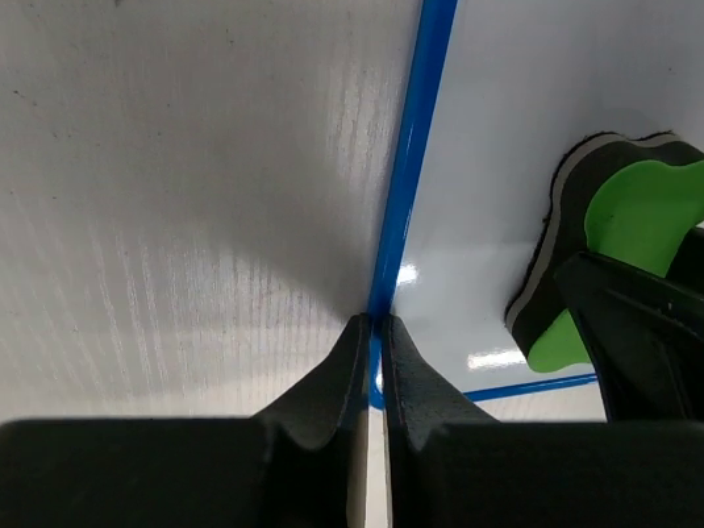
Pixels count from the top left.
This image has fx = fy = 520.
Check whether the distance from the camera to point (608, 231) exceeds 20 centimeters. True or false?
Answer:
False.
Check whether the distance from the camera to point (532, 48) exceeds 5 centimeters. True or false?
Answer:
True.
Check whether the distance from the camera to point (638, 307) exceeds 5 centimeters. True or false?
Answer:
True.
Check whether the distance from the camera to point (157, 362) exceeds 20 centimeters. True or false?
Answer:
False.
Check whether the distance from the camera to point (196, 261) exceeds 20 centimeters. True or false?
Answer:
False.
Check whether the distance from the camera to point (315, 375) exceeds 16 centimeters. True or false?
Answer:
False.
